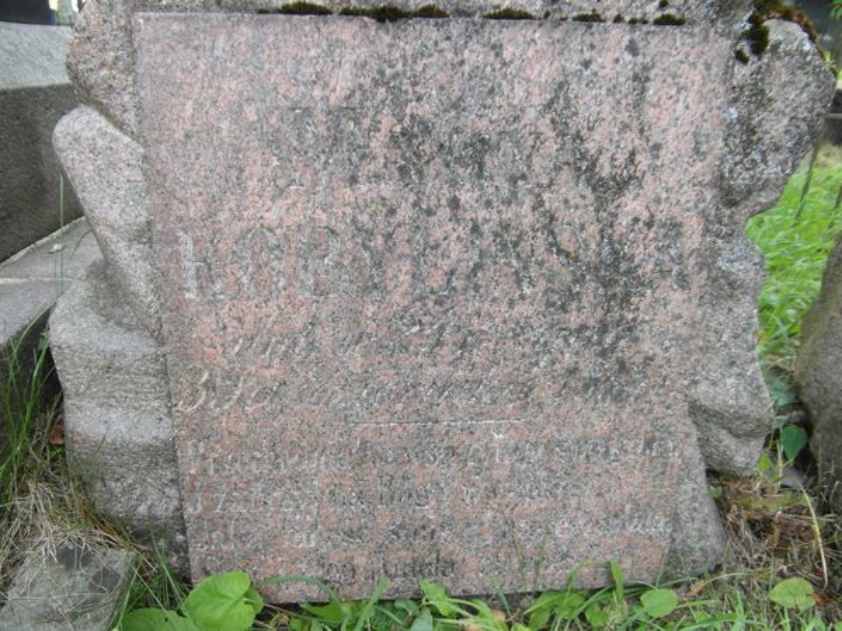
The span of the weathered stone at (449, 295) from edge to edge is 52.0 centimetres.
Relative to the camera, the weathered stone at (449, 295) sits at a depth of 78.8 centimetres.
